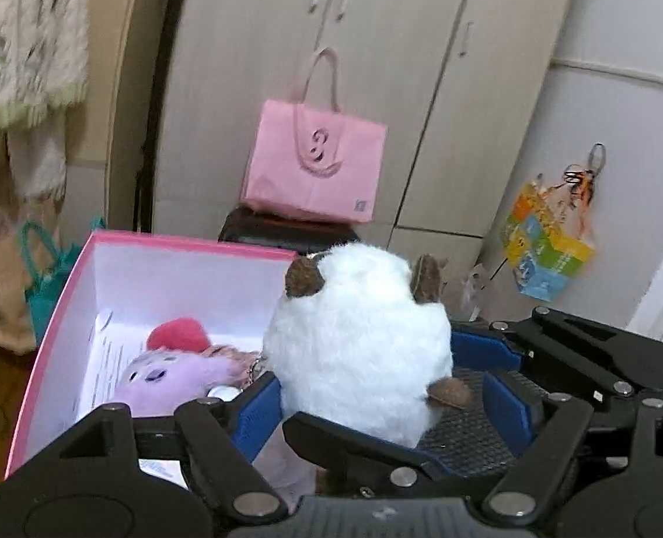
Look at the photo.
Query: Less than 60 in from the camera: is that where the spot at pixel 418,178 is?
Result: Yes
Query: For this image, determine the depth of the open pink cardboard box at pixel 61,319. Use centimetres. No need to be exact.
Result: About 28 cm.
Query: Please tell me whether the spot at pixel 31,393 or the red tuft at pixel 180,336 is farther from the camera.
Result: Looks like the red tuft at pixel 180,336.
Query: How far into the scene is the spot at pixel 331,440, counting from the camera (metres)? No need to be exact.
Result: About 0.12 m.
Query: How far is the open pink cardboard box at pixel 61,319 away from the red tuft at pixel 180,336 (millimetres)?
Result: Roughly 126 mm in a straight line.
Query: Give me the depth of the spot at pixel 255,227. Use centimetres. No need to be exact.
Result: Close to 102 cm.
